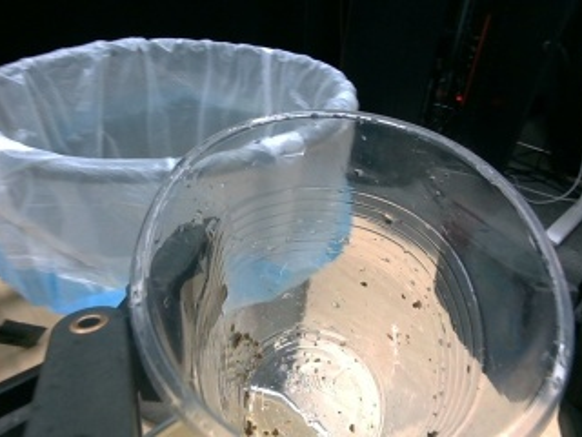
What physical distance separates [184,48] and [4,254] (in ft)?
0.743

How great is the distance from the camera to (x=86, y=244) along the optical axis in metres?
0.185

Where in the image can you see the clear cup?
(346, 281)

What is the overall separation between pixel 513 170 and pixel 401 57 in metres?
0.953

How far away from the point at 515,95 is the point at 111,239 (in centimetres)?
174.6

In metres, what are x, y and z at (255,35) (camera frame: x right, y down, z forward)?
(-0.129, -0.666, 1.436)

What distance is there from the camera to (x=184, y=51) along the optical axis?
0.345m

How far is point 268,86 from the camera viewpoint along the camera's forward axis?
338 millimetres

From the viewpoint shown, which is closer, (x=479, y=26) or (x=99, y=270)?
(x=99, y=270)

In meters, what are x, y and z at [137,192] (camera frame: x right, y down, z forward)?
(-0.068, -0.012, 0.174)

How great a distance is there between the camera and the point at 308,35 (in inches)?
58.66

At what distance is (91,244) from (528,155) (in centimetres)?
237.5

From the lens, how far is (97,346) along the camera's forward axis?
0.207 feet

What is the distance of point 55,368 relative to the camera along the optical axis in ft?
0.192

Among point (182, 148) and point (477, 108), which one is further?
point (477, 108)

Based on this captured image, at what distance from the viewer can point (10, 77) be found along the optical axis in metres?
0.259

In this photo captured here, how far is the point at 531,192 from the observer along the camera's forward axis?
1.880m
